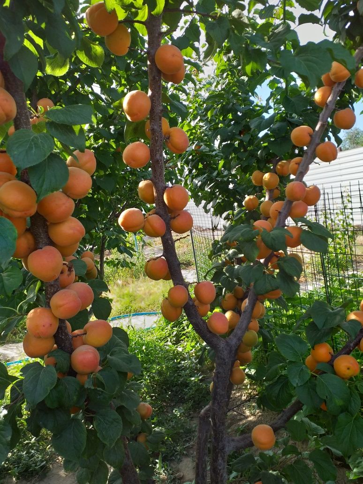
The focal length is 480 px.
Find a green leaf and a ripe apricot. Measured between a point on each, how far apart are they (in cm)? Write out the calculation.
Green leaf: at (29, 147), depth ≈ 53.0 cm
Ripe apricot: at (56, 207), depth ≈ 59.6 cm
Gap across the image ≈ 6.3 cm
Depth gap = 59.6 − 53.0 = 6.6 cm
Total distance = √(gap across the image² + depth gap²) = √(6.3² + 6.6²) = 9.1 cm
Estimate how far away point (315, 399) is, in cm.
77.6
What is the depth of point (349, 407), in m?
0.776
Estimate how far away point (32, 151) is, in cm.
52.6
